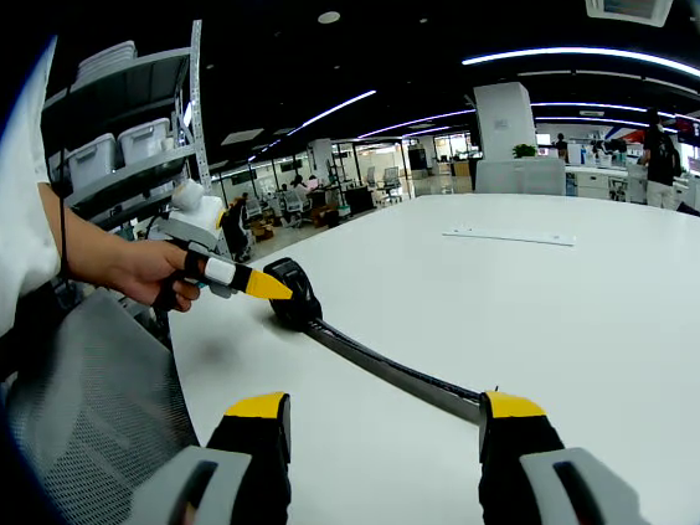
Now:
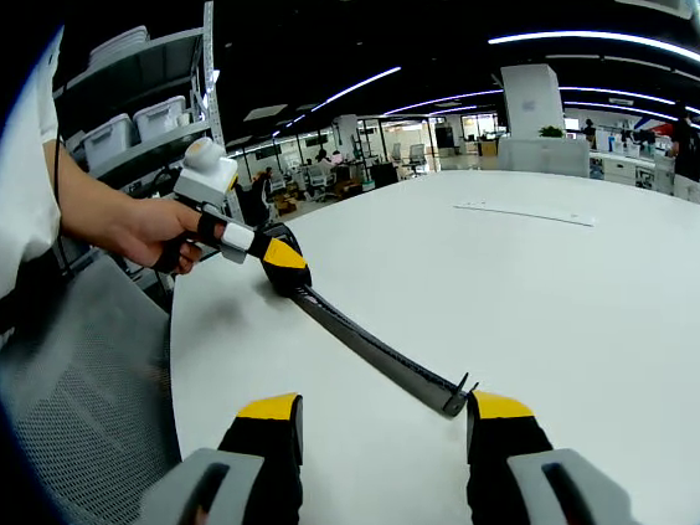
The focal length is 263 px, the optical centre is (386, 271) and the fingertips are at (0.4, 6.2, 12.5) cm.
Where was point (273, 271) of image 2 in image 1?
[278, 305]
